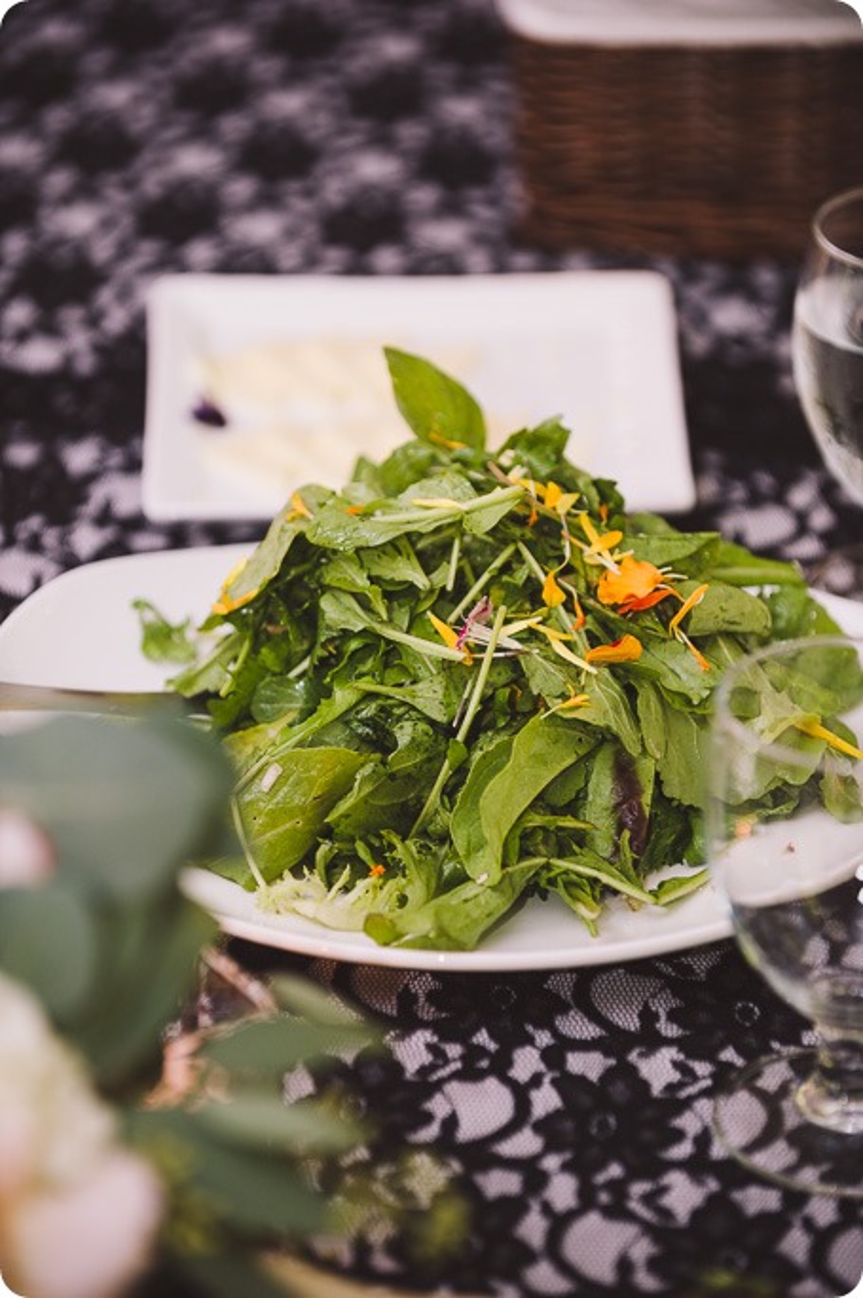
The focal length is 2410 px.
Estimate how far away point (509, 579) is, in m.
0.697
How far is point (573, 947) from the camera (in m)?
0.648
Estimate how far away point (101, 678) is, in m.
0.753
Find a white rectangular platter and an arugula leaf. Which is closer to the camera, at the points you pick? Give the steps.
White rectangular platter: pixel (348, 401), depth ≈ 88.1 cm
Arugula leaf: pixel (435, 403), depth ≈ 76.5 cm
Compare the depths: 76.5 < 88.1
Answer: arugula leaf
